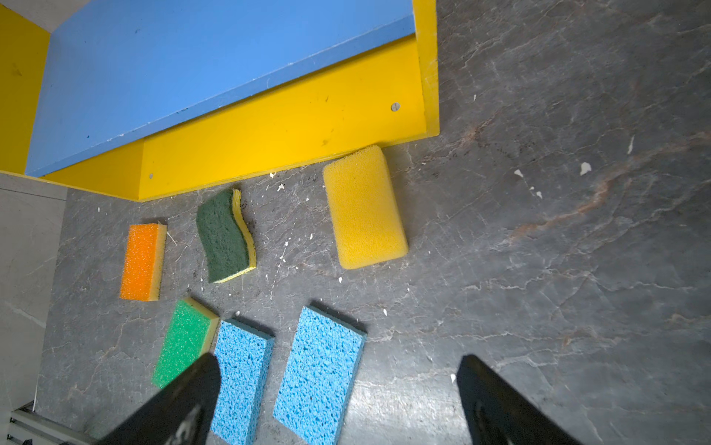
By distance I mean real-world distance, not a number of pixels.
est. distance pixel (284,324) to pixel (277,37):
27.3 cm
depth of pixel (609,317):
19.6 cm
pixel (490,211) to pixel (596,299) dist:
10.0 cm
